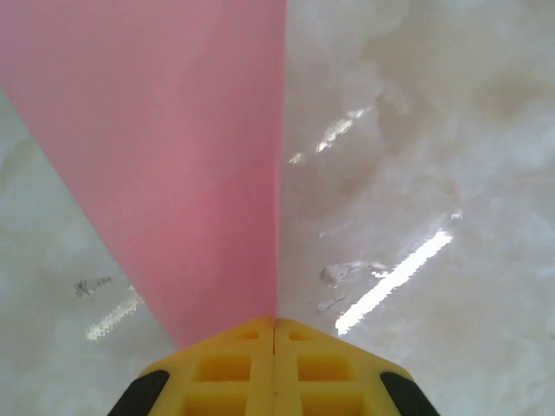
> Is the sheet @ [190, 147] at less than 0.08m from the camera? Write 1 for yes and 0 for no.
0
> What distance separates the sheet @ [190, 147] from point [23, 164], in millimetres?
Around 54mm.
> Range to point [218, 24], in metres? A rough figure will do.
Point [218, 24] sits about 0.11m away.
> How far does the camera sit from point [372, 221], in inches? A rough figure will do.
The depth is 4in.
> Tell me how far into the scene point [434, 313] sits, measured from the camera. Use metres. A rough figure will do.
0.12m from the camera.
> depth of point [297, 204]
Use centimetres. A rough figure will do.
The depth is 11cm.
